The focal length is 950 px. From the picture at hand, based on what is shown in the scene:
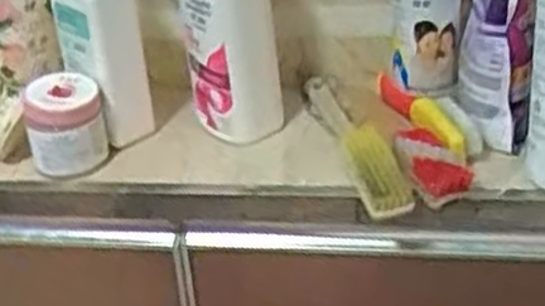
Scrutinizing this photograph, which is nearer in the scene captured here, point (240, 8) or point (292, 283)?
point (240, 8)

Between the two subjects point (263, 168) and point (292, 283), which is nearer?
point (263, 168)

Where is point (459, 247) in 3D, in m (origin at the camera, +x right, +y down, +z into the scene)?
(0.158, 0.080, 0.814)

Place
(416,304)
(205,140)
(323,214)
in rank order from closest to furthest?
(323,214) → (205,140) → (416,304)

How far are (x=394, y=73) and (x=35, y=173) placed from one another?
354mm

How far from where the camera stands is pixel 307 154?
0.844 meters

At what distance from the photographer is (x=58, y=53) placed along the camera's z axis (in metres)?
0.920

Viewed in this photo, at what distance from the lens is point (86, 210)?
0.858 metres

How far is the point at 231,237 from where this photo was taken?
852 mm

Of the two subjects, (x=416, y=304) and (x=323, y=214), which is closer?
(x=323, y=214)

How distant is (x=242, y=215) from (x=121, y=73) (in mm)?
178

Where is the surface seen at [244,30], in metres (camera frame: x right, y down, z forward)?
(-0.026, -0.111, 0.856)

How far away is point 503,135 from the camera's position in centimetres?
82.2

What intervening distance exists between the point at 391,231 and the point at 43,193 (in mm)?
319

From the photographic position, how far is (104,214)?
2.816 ft

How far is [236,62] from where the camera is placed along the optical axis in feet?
2.833

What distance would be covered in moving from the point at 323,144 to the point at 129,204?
18.4 centimetres

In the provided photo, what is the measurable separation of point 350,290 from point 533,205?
400mm

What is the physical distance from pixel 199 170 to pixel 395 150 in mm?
181

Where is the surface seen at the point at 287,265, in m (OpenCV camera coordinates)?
(0.017, 0.136, 1.153)

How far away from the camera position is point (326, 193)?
807 millimetres

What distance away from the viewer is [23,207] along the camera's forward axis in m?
0.863

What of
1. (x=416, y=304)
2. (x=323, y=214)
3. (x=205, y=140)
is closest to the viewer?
(x=323, y=214)
